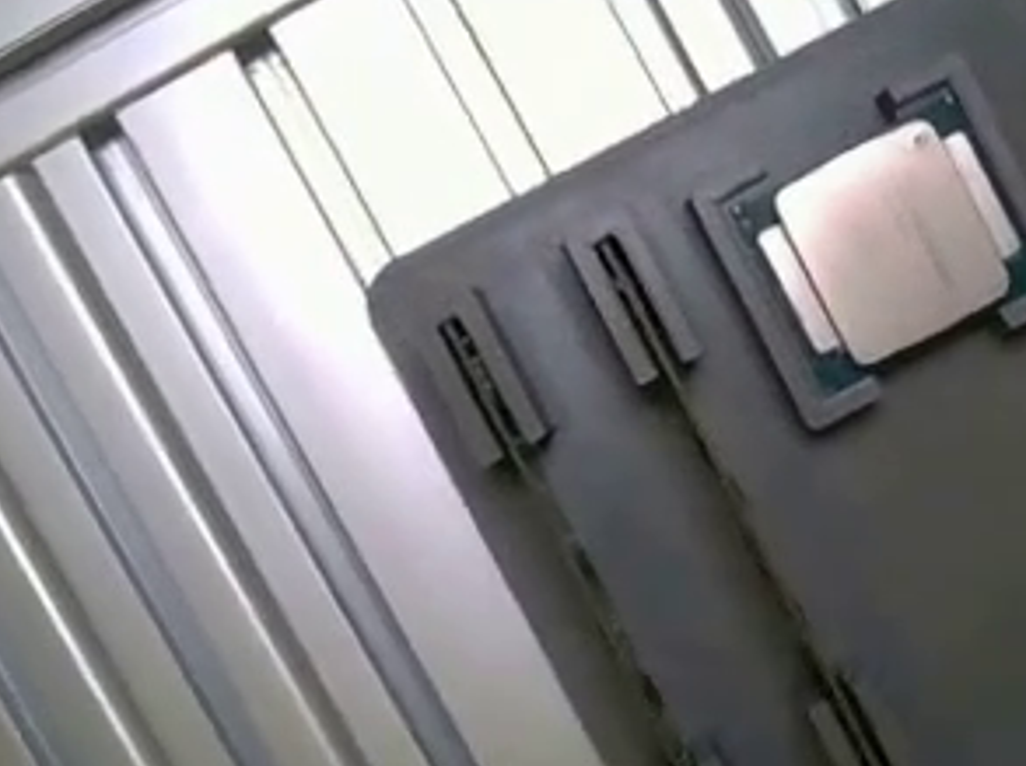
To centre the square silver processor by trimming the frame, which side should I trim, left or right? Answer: left
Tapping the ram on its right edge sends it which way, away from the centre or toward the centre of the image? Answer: toward the centre
